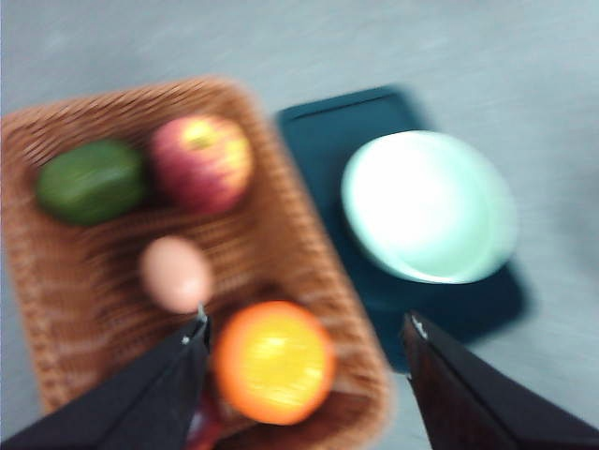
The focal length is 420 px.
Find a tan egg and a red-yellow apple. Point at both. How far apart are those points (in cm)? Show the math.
Tan egg: at (174, 273), depth ≈ 30.2 cm
Red-yellow apple: at (201, 161), depth ≈ 30.5 cm
Offset in the image plane ≈ 8.2 cm
Depth offset = 30.5 − 30.2 = 0.3 cm
Straight-line distance = √(offset in the image plane² + depth offset²) = √(8.2² + 0.3²) = 8.2 cm
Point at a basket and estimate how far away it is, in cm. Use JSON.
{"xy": [309, 253], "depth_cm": 32.1}
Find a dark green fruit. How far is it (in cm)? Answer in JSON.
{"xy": [90, 181], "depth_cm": 30.1}
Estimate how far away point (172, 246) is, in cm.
31.1
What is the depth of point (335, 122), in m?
0.445
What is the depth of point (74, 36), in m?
0.420
